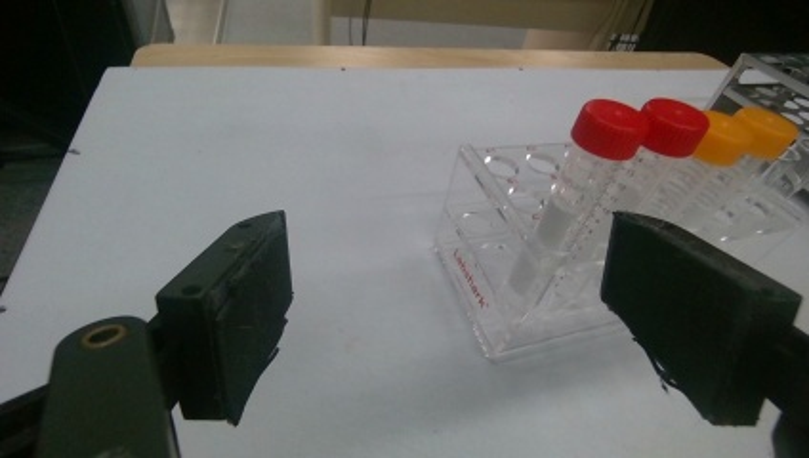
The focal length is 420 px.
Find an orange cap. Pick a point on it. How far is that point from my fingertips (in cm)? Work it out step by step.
Where the fingertips would meet: at (441, 236), depth ≈ 11.2 cm
Orange cap: at (773, 130), depth ≈ 14.9 cm
Forward = object depth − fingertip depth = 14.9 − 11.2 = 3.7 cm
Right of the fingertips ≈ 12.4 cm
Down from the fingertips ≈ -3.8 cm
Distance = √(forward² + right² + down²) = √(3.7² + 12.4² + (-3.8)²) = 13.5 cm
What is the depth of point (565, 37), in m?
1.88
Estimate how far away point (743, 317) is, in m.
0.07
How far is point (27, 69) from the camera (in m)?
1.05
